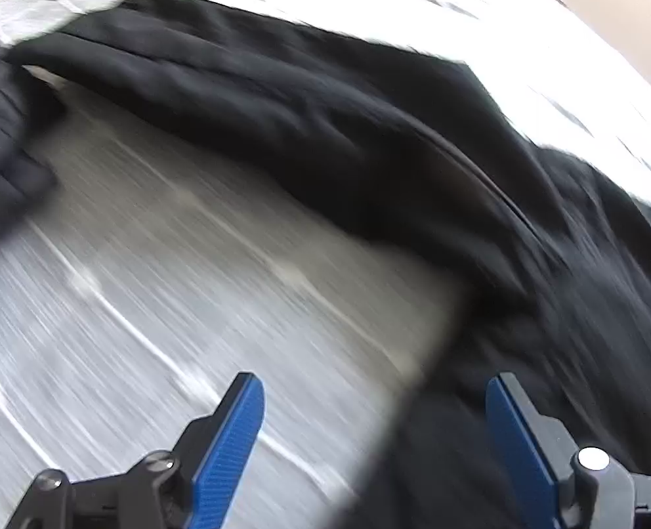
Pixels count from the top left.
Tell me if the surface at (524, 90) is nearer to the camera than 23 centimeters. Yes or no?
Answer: No.
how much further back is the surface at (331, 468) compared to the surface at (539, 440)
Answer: Depth difference is 8.1 centimeters.
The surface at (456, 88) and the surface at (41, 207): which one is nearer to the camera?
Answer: I'd say the surface at (41, 207).
